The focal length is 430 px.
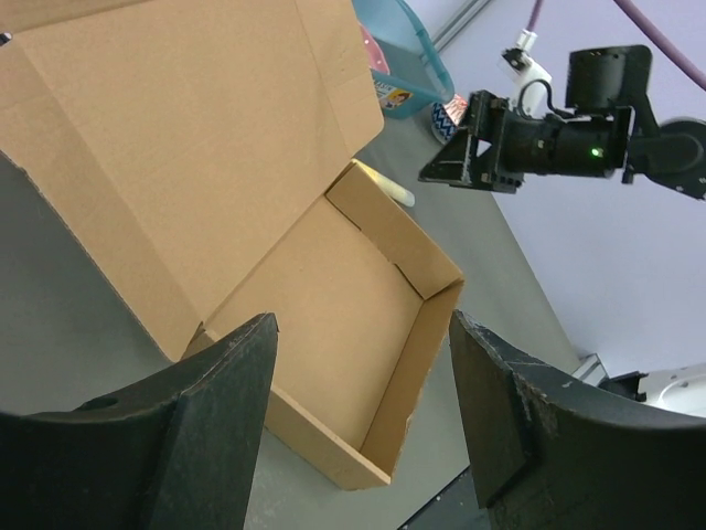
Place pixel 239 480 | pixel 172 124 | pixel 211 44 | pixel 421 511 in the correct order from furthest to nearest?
pixel 421 511
pixel 211 44
pixel 172 124
pixel 239 480

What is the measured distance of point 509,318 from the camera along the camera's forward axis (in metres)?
0.675

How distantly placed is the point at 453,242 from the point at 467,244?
0.035 m

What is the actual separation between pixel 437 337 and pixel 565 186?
520mm

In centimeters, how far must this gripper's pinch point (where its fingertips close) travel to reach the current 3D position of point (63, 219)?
14.8

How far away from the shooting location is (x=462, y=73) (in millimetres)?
935

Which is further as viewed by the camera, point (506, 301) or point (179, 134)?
point (506, 301)

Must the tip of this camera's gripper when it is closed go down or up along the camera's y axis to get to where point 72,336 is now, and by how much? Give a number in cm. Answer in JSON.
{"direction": "down", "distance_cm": 2.8}

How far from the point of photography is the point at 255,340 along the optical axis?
4.81 inches

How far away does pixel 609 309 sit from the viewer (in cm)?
78.3

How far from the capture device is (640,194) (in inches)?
28.56

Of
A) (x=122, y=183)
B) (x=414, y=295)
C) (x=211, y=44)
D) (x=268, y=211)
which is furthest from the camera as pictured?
(x=414, y=295)

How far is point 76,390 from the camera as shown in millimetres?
277

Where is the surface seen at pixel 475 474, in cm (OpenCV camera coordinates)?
(3.1, 5.6, 11.5)

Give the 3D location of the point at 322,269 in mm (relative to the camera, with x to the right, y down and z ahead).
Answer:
(-38, 4, 459)

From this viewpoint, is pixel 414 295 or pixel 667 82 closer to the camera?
pixel 414 295

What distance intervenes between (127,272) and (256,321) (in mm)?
130

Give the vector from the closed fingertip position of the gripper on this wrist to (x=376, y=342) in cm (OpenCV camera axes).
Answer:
(1.8, 6.3, 31.2)

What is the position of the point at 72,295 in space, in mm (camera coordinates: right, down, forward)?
(-201, 21, 300)

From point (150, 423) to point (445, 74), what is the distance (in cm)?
78.2

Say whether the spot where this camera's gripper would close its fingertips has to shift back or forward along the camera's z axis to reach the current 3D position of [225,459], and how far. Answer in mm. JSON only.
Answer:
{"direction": "back", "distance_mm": 53}

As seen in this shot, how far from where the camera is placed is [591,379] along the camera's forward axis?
0.759m

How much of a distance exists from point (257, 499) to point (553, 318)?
0.637 metres

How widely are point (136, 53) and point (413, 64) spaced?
0.627 metres

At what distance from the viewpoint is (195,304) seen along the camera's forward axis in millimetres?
280

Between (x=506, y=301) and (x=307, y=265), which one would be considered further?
(x=506, y=301)

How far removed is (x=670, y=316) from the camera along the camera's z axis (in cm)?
71.9
